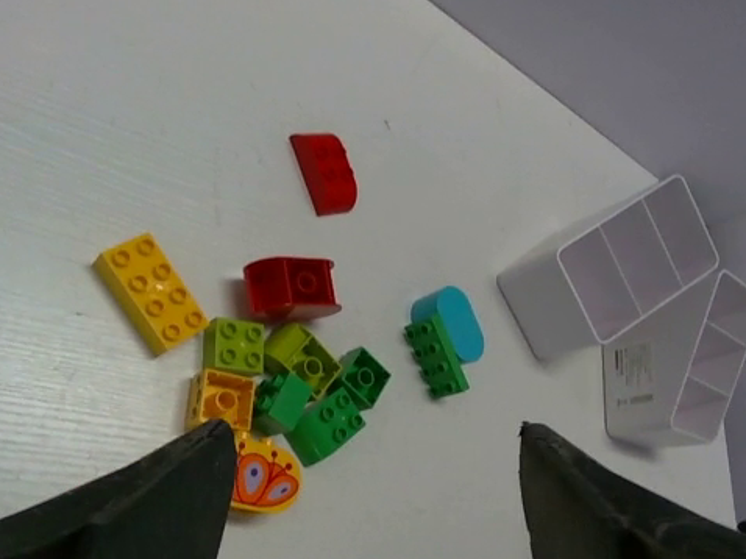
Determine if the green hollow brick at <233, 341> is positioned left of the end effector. Yes
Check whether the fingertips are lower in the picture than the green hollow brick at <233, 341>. Yes
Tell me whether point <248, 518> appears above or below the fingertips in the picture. Below
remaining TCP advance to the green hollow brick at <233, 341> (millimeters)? 164mm
